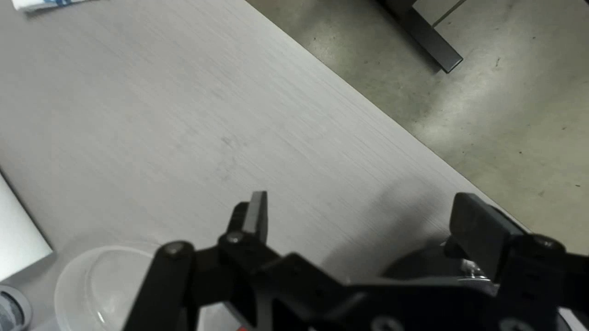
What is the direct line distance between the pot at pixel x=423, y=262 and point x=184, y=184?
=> about 0.389 m
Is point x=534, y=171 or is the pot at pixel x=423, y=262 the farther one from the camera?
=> point x=534, y=171
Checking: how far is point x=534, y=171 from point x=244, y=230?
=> about 1.650 m
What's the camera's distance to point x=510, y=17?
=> about 1.295 m
